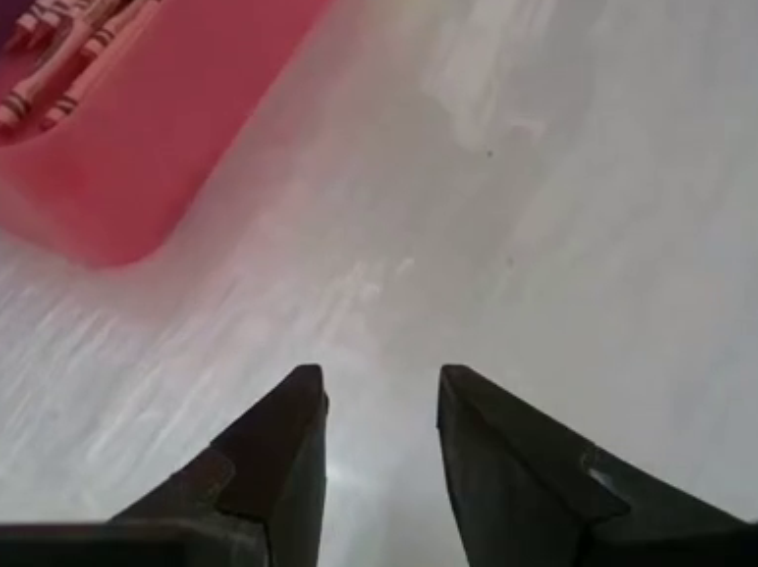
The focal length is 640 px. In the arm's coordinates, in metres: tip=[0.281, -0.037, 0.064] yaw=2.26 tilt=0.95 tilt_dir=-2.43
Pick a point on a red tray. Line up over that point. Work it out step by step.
Red tray: pixel (179, 124)
Spot straight below the gripper: (371, 499)
Gap right in the image ≈ -0.053 m
Gap up in the image ≈ 0.097 m
Image right, in the arm's axes = (cos(yaw), sin(yaw)) = (cos(2.26), sin(2.26)) = (-0.636, 0.772)
Image up, in the arm's axes = (-sin(yaw), cos(yaw)) = (-0.772, -0.636)
Move = gap right · image right + gap up · image up = -0.053 · (-0.636, 0.772) + 0.097 · (-0.772, -0.636) = (-0.041, -0.103) m
Target = tip + move = (0.281, -0.037) + (-0.041, -0.103) = (0.240, -0.140) m
Distance to move = √((-0.041)² + (-0.103)²) = 0.111 m
Lined up before the move (within 0.02 m)? 0.111 ≥ 0.02, so no
